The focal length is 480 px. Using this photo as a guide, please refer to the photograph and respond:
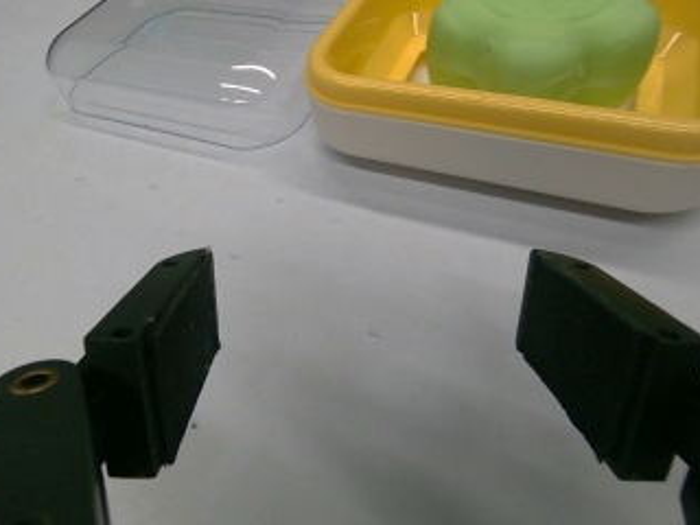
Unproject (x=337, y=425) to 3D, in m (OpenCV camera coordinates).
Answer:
(-0.003, 0.042, 0.121)

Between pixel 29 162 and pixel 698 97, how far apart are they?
9.97 inches

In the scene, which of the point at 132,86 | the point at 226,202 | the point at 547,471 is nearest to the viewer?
the point at 547,471

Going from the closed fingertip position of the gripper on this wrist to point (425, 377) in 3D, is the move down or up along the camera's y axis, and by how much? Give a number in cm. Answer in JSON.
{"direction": "down", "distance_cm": 2.4}

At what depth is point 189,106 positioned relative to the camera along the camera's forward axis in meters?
0.211

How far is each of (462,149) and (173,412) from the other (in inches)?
4.34

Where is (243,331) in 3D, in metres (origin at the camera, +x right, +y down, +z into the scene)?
(-0.032, 0.021, 0.141)

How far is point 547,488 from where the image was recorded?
4.28 inches

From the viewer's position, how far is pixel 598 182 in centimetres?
13.6

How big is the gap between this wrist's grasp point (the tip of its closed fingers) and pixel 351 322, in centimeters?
2.8

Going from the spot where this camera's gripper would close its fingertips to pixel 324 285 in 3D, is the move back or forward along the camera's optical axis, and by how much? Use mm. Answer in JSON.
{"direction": "forward", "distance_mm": 34}

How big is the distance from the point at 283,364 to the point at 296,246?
42mm

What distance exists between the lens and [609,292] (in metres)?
0.081

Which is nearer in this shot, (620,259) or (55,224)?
(620,259)

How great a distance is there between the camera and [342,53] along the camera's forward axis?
6.58 inches

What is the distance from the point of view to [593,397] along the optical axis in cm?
7.9

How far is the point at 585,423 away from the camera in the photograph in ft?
0.266

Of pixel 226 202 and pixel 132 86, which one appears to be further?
pixel 132 86

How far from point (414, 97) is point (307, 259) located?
0.193ft

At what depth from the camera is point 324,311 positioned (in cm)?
14.1

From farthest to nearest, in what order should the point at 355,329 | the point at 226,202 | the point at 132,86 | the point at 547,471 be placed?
the point at 132,86 → the point at 226,202 → the point at 355,329 → the point at 547,471

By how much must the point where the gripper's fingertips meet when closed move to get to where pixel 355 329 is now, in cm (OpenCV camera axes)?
(-0.2, 1.3, 2.4)

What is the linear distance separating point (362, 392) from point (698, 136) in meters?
0.104

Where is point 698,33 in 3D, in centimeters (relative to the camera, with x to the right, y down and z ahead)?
(11.8, -7.8, 16.6)

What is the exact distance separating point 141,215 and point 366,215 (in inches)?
3.34

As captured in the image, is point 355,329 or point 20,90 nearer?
point 355,329

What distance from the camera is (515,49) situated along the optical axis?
13.3cm
